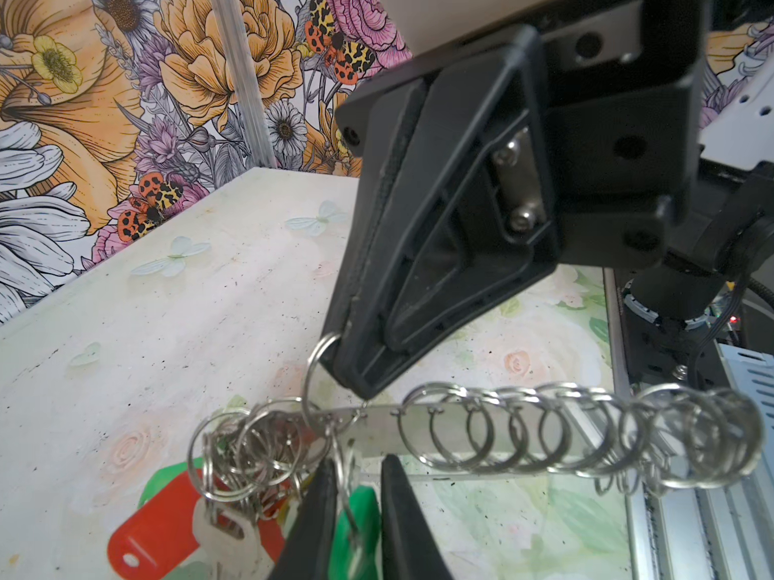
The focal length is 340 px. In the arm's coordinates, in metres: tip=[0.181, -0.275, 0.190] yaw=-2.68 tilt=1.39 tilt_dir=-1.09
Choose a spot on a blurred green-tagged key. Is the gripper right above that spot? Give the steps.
Blurred green-tagged key: at (355, 537)
Going straight down, the gripper lands at: (357, 480)
Gap right in the image ≈ 0.000 m
Gap up in the image ≈ -0.013 m
Image right, in the arm's axes = (cos(yaw), sin(yaw)) = (cos(-2.68), sin(-2.68)) = (-0.895, -0.445)
Image up, in the arm's axes = (-sin(yaw), cos(yaw)) = (0.445, -0.895)
Move = gap right × image right + gap up × image up = 0.000 × (-0.895, -0.445) + (-0.013) × (0.445, -0.895) = (-0.006, 0.012) m
Goal = tip + move = (0.181, -0.275) + (-0.006, 0.012) = (0.175, -0.263) m
Distance to move = √((-0.006)² + 0.012²) = 0.013 m
Lined up (within 0.02 m)? 0.013 < 0.02, so yes
